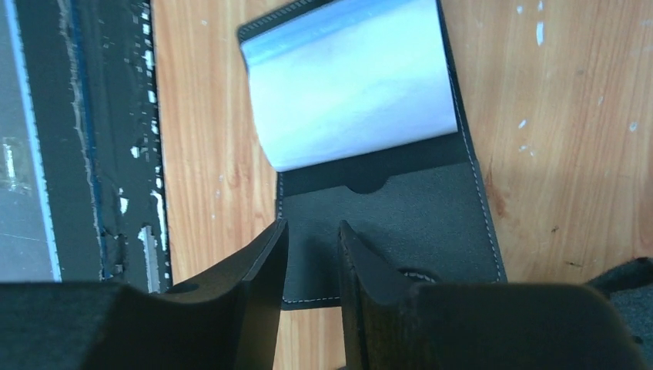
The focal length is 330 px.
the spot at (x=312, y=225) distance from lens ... 16.9 centimetres.
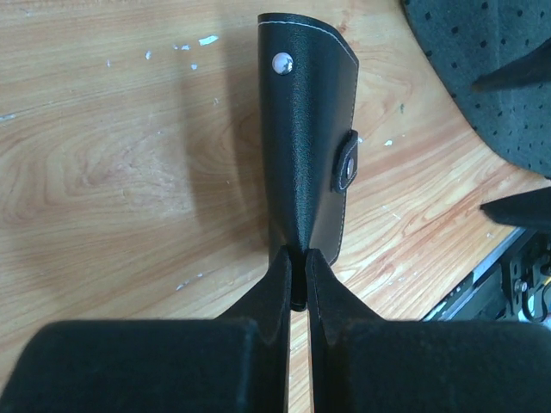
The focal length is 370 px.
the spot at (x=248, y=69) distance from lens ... 16.9 centimetres.
